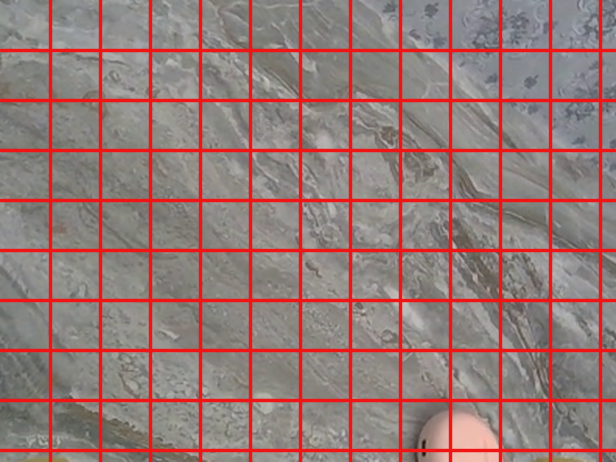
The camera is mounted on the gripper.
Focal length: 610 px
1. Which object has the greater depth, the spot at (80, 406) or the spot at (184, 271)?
The spot at (184, 271).
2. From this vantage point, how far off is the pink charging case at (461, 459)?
30.0 centimetres.
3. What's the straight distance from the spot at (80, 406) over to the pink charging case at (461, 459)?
18.4 centimetres.
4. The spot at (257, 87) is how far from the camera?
37.5 centimetres.
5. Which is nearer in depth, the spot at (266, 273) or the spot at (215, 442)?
The spot at (215, 442).
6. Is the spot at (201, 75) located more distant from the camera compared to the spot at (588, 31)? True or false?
False.
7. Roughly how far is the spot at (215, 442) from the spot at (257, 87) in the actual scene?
21.4 centimetres.
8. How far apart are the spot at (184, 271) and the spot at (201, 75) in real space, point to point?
12.8 centimetres.
